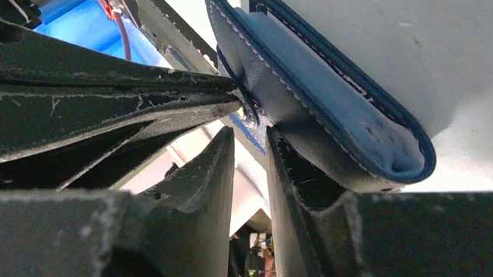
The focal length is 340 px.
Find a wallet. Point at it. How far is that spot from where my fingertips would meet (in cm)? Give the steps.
Where the fingertips would meet: pixel (250, 130), depth ≈ 14.9 cm
Wallet: pixel (309, 94), depth ≈ 8.7 cm
Forward = object depth - fingertip depth = 8.7 - 14.9 = -6.2 cm
Right of the fingertips ≈ 1.6 cm
Down from the fingertips ≈ -1.6 cm
Total distance = sqrt(forward^2 + right^2 + down^2) = sqrt((-6.2)^2 + 1.6^2 + (-1.6)^2) = 6.6 cm
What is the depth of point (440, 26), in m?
0.061
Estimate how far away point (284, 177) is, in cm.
8.7
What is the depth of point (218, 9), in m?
0.102
